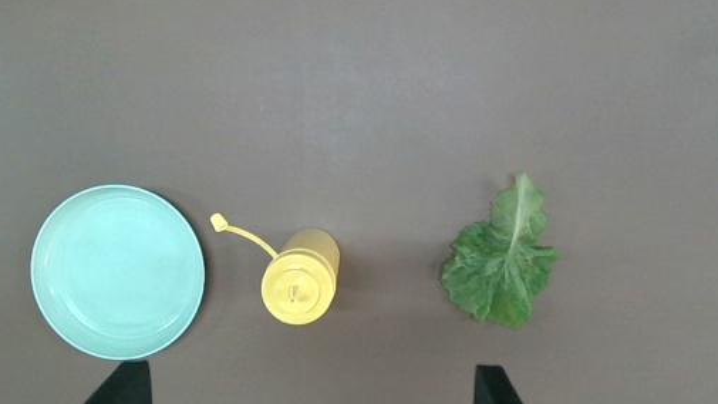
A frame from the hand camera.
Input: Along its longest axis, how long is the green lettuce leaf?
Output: 6.2 inches.
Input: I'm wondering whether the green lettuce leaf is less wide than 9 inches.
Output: Yes.
